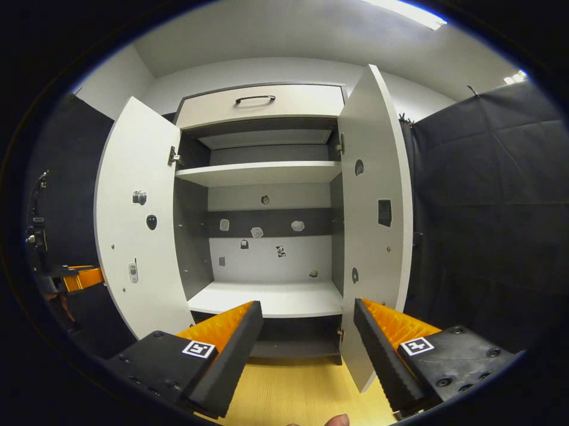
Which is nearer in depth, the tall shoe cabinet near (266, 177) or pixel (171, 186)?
Pixel (171, 186), it seems.
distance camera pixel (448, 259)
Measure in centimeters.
It's 64 cm away.
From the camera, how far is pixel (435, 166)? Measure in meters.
Pixel (435, 166) sits about 0.73 m away.
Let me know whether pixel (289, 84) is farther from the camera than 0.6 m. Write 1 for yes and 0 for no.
0
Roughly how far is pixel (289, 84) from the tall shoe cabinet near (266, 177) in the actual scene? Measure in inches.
Around 12 in.
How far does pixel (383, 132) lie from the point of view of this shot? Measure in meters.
It's about 0.20 m away.
